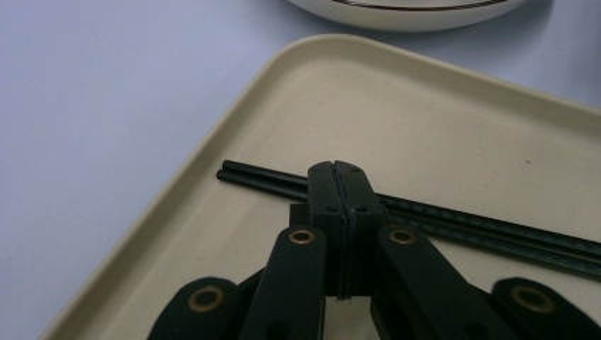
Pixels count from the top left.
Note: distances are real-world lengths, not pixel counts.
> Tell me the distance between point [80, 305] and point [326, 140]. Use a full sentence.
The segment joining point [80, 305] and point [326, 140] has a length of 0.102 m.
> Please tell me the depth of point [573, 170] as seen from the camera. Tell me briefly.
The photo places point [573, 170] at a depth of 0.116 m.
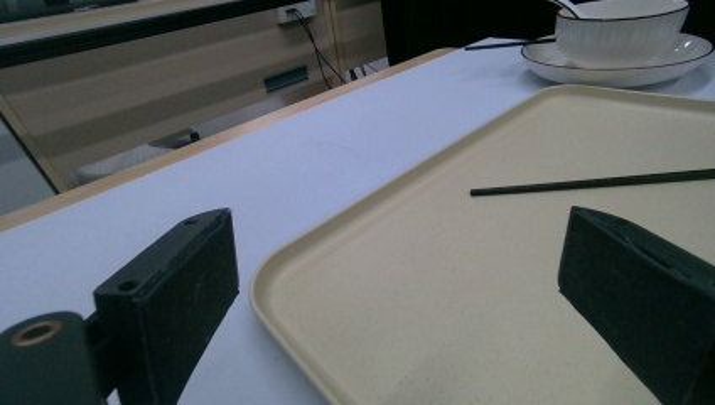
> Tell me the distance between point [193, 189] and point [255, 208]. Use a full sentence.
The segment joining point [193, 189] and point [255, 208] has a length of 0.082 m.
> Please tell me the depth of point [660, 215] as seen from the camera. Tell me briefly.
The photo places point [660, 215] at a depth of 0.216 m.
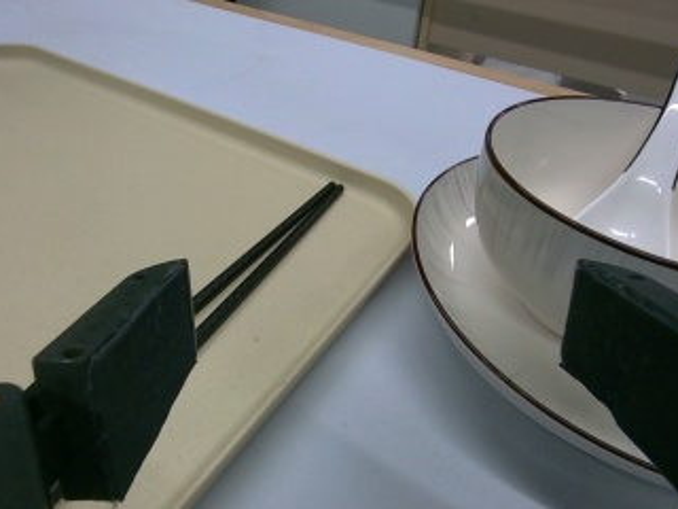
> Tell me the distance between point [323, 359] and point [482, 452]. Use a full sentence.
The segment joining point [323, 359] and point [482, 452] has a length of 0.062 m.
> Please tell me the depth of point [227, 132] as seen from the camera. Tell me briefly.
The photo places point [227, 132] at a depth of 0.286 m.
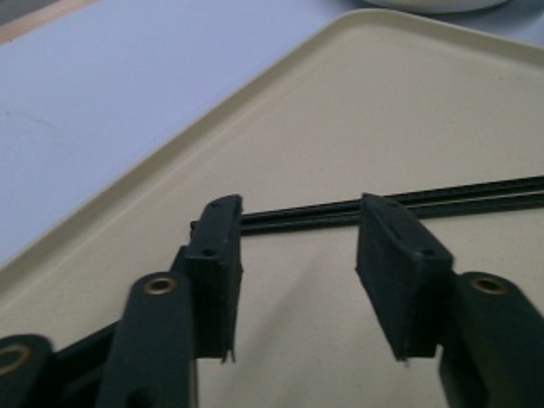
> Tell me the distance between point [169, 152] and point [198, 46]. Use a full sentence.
The segment joining point [169, 152] and point [198, 46] has a length of 0.122 m.
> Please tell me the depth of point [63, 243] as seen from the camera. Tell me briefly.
The photo places point [63, 243] at a depth of 0.164 m.
